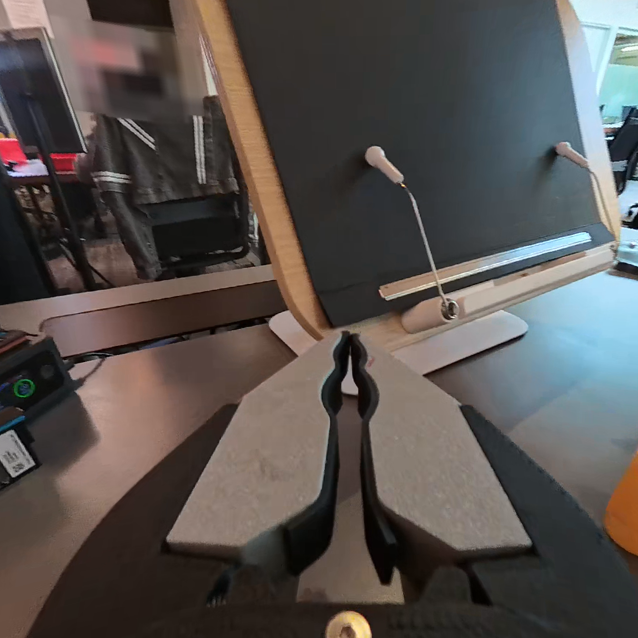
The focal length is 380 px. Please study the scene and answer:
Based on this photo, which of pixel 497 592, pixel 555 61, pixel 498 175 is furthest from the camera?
pixel 555 61

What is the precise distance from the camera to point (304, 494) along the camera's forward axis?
0.070 meters

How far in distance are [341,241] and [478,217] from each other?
4.14 inches

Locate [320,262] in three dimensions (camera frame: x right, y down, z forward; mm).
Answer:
(2, -26, 193)

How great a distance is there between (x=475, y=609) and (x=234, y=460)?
0.169ft

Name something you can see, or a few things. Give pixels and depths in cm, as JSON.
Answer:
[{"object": "book stand", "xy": [389, 110], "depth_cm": 22.7}]

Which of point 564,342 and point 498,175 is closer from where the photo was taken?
point 498,175

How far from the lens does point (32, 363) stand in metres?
0.272

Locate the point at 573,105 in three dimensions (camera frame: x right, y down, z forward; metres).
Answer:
(0.212, -0.173, 0.324)

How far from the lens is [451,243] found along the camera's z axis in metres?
0.233

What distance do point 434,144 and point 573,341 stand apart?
23.9cm

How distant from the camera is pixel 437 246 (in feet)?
0.745

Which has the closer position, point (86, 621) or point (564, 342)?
point (86, 621)

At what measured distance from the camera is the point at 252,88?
7.60 inches

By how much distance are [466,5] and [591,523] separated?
326 millimetres

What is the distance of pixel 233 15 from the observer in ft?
0.638

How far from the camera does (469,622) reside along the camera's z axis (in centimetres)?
4.4

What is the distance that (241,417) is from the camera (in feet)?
0.299
